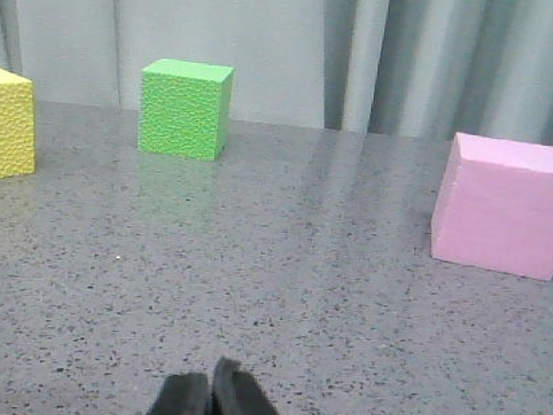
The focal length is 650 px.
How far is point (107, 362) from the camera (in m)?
0.253
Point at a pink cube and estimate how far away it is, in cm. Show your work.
Location: (509, 198)
Edges: (495, 269), (522, 142)
Size in pixels = √((522 - 495)² + (269 - 142)²) = 130 px
Real size ≈ 7.6 cm
Depth = focal length · real size / size in pixels = 650 · 7.6 / 130 = 38.0 cm
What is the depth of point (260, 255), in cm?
35.5
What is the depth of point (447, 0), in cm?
58.5
